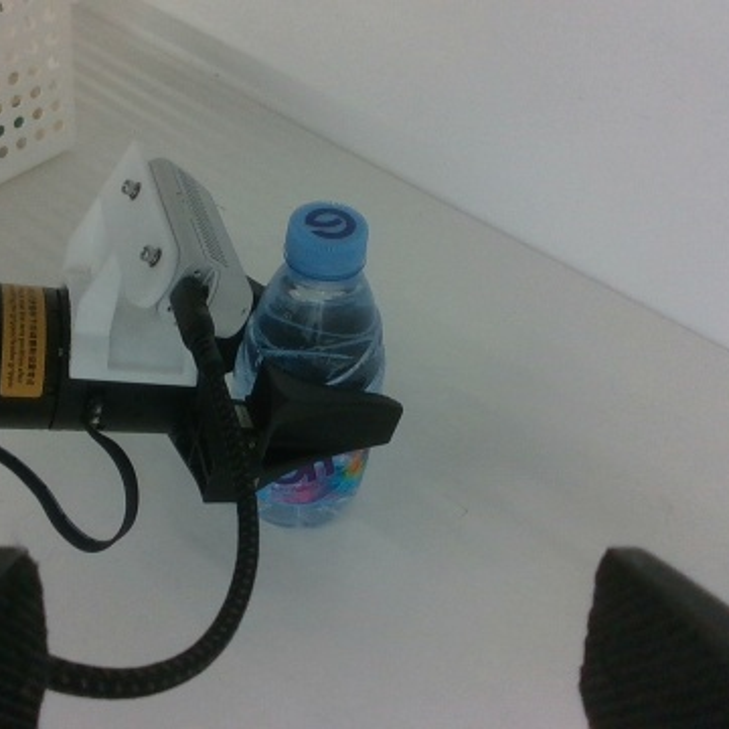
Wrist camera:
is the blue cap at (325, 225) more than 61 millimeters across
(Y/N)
N
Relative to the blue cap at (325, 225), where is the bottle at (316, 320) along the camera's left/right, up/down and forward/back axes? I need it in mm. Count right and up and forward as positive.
(-2, -34, 10)
